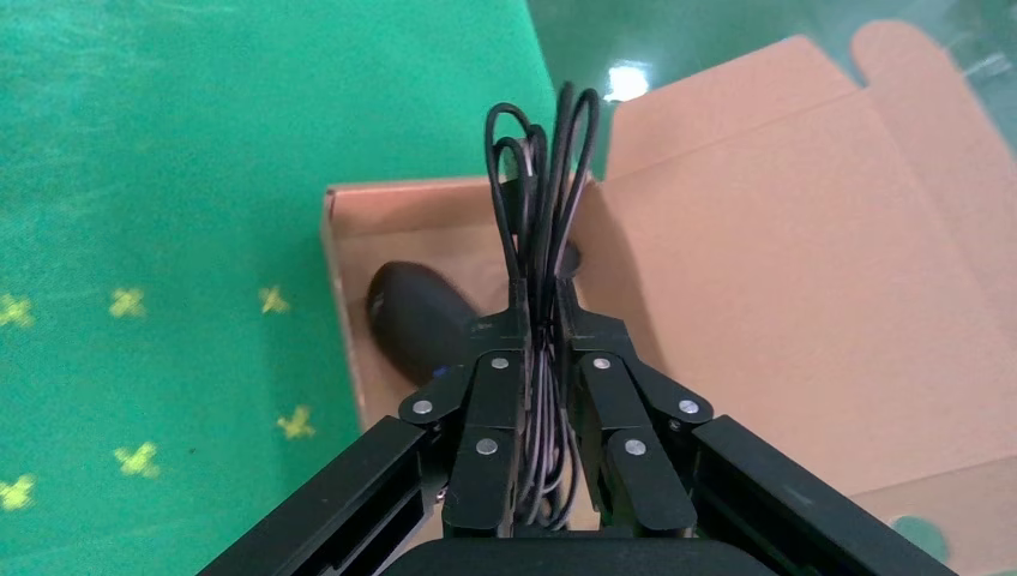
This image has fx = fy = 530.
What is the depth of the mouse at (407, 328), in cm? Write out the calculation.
True size ≈ 5.8 cm
Edges: (383, 353), (452, 284)
Size in pixels = √((452 - 383)² + (353 - 284)²) = 98 px
Distance = focal length × true size / size in pixels = 530 × 5.8 / 98 = 31.4 cm
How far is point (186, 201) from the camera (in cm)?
30.4
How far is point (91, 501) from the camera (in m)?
0.24
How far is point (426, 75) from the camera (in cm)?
42.5
